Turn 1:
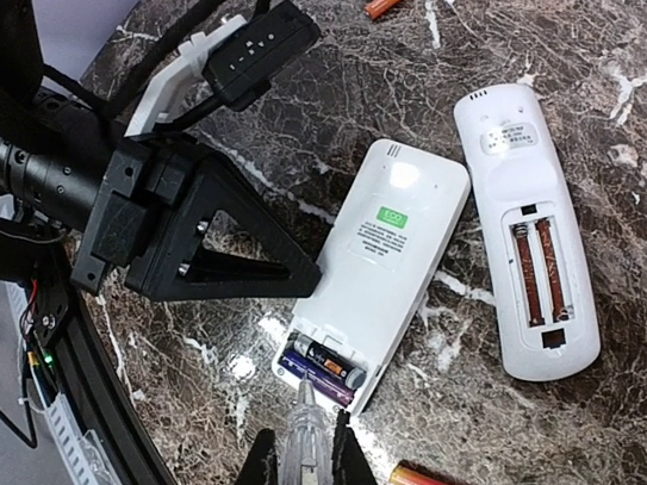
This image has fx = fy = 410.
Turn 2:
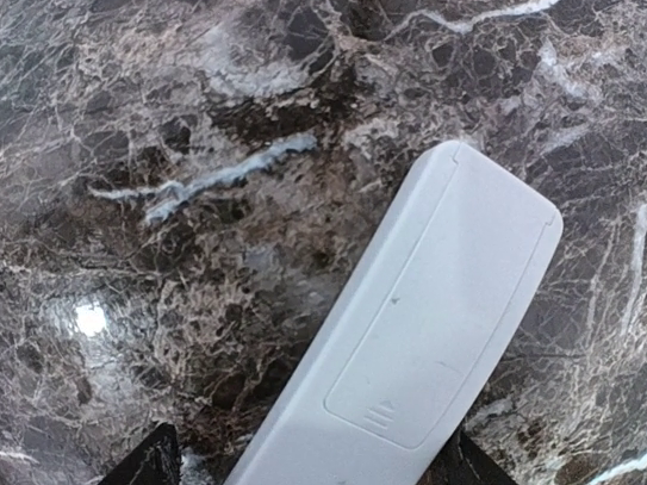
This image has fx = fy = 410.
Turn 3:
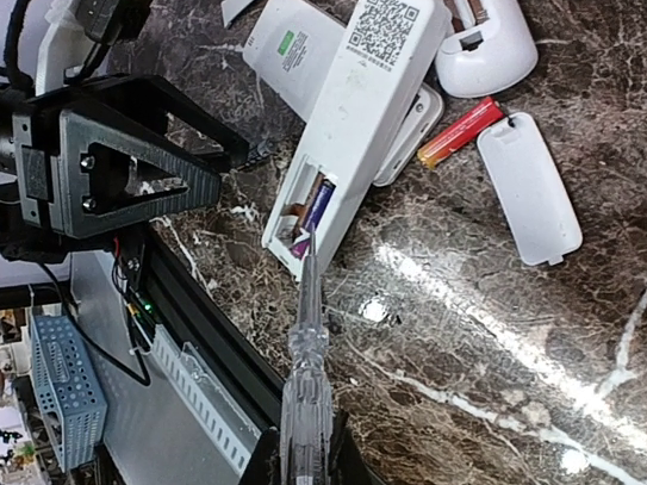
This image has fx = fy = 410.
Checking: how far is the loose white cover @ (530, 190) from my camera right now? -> 149 millimeters
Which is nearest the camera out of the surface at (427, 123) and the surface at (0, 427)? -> The surface at (427, 123)
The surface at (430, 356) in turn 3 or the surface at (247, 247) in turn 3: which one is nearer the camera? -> The surface at (430, 356) in turn 3
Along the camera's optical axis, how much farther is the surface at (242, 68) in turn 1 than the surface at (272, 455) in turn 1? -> 78 millimeters
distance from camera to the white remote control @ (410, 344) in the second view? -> 78 millimeters
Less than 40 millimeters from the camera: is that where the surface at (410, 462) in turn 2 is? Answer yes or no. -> No
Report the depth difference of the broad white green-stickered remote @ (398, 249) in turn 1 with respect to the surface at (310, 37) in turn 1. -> 30 millimeters
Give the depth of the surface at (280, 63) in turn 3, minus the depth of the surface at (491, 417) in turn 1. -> 50 millimeters
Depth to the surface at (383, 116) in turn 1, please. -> 226 millimeters
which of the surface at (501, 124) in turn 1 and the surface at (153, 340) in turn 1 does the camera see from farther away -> The surface at (153, 340) in turn 1
